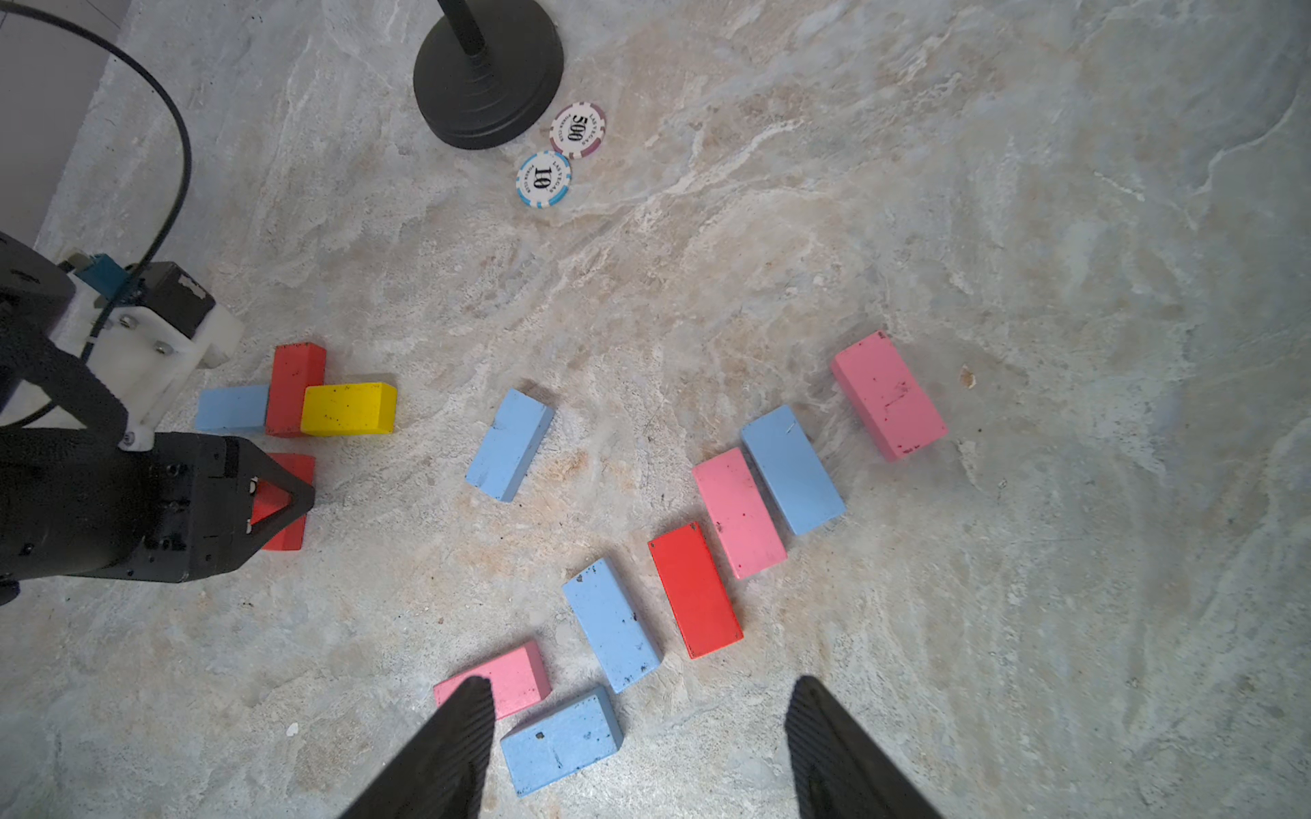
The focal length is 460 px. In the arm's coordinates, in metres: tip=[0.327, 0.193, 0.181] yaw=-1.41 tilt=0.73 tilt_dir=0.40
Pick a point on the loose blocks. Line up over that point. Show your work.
Loose blocks: pixel (696, 589)
Going straight down, the gripper lands at: (700, 609)
Gap right in the image ≈ -0.003 m
Gap up in the image ≈ 0.010 m
Image right, in the arm's axes = (cos(yaw), sin(yaw)) = (cos(-1.41), sin(-1.41)) = (0.160, -0.987)
Image up, in the arm's axes = (-sin(yaw), cos(yaw)) = (0.987, 0.160)
Move = gap right × image right + gap up × image up = -0.003 × (0.160, -0.987) + 0.010 × (0.987, 0.160) = (0.009, 0.005) m
Target = tip + move = (0.327, 0.193) + (0.009, 0.005) = (0.336, 0.198) m
Length of the move = √(0.009² + 0.005²) = 0.010 m
Lined up to begin with (within 0.02 m)? 0.010 < 0.02, so yes
